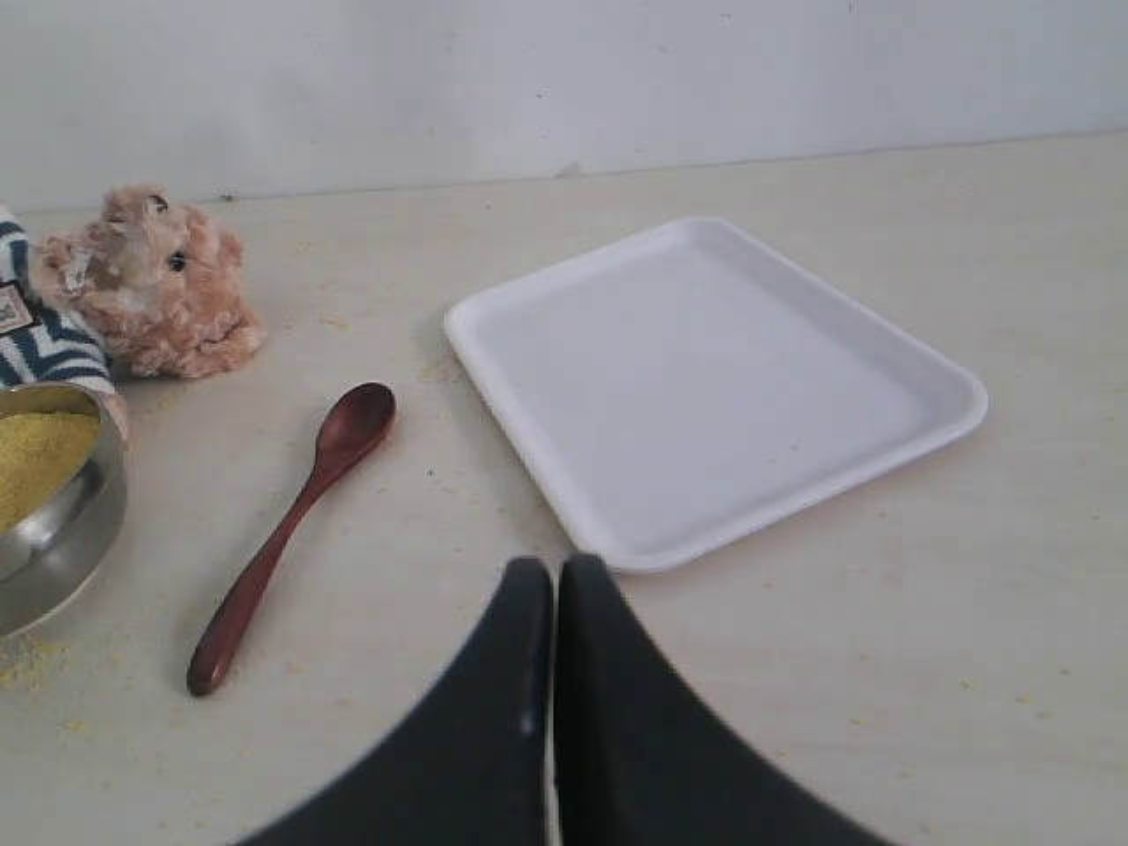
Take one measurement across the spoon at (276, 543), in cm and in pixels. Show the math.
Physical size ≈ 17.6 cm
Opposite edges: (186, 680), (382, 385)
Apparent size = sqrt((382 - 186)^2 + (680 - 385)^2) = 354 px
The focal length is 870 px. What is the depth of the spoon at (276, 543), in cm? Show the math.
Distance from the camera = focal length * physical size / apparent size = 870 * 17.6 / 354 = 43.3 cm
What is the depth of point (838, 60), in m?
0.596
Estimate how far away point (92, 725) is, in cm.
34.2
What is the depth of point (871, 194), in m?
0.580
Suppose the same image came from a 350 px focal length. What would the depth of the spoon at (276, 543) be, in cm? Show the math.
Distance from the camera = focal length * physical size / apparent size = 350 * 17.6 / 354 = 17.4 cm
